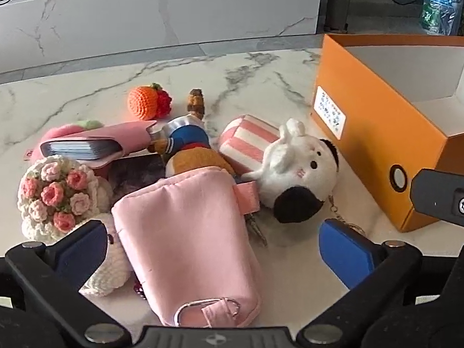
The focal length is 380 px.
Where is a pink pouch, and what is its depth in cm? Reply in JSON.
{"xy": [188, 242], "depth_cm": 25.3}
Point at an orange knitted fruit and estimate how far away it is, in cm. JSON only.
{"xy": [143, 102], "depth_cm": 45.4}
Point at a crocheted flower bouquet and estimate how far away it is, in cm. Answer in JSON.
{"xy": [56, 197], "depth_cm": 25.7}
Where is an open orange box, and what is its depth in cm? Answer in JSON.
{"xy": [373, 132], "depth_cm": 35.7}
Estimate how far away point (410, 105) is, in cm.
29.6
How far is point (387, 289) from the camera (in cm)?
7.5
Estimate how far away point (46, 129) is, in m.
0.456
